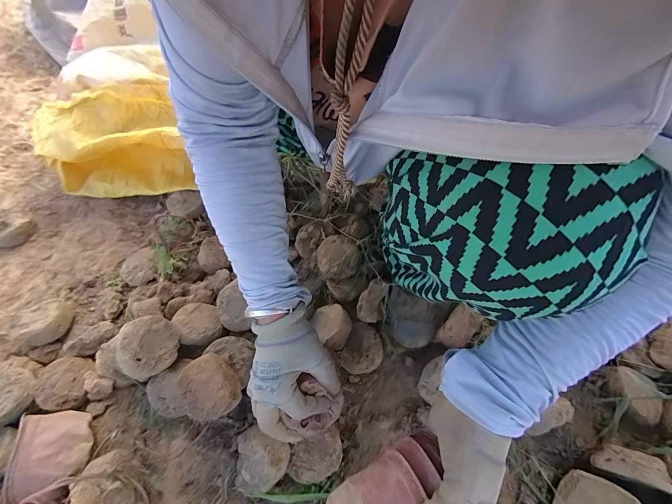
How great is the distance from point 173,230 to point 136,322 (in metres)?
0.253

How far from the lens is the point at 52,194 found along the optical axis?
0.733m

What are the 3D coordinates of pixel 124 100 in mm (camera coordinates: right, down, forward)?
(-379, -272, 590)

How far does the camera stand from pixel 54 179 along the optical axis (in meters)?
0.779

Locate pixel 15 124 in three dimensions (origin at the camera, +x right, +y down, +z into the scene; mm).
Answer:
(-870, -347, 896)

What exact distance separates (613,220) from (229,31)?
0.205 meters

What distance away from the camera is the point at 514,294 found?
0.556ft

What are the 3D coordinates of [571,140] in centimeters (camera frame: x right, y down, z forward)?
(9.5, -4.5, 13.1)

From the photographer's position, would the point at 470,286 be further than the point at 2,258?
No

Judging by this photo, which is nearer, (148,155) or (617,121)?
(617,121)

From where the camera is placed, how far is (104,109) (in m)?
0.590

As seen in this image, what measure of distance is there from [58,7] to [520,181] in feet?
4.715

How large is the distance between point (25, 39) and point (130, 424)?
1587 mm

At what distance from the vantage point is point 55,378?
45.0 centimetres

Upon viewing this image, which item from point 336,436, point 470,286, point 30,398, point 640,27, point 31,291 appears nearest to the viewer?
point 640,27

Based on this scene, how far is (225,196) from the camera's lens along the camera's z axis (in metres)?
0.323

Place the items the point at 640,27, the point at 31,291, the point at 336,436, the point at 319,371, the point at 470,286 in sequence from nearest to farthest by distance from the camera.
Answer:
the point at 640,27, the point at 470,286, the point at 319,371, the point at 336,436, the point at 31,291

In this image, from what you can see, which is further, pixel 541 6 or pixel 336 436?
pixel 336 436

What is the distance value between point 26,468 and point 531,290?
0.519 metres

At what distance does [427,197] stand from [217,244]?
44.6cm

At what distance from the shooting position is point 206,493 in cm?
39.6

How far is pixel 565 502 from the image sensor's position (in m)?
0.357

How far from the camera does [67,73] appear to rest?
63.5 centimetres
